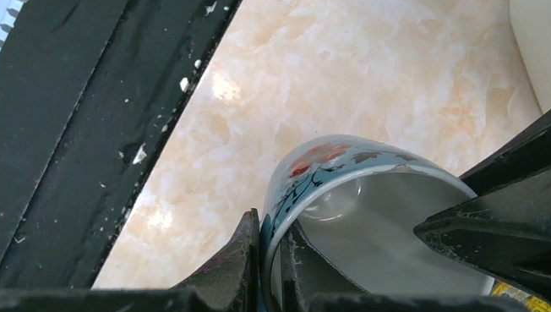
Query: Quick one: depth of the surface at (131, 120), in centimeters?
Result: 27.1 centimeters
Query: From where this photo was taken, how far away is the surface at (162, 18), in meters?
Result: 0.262 meters
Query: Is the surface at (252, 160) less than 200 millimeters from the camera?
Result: nope
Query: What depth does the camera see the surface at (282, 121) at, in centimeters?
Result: 29.5 centimeters
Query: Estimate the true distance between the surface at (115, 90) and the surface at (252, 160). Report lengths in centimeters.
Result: 11.2 centimeters
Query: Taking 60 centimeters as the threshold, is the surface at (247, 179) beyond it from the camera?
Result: nope
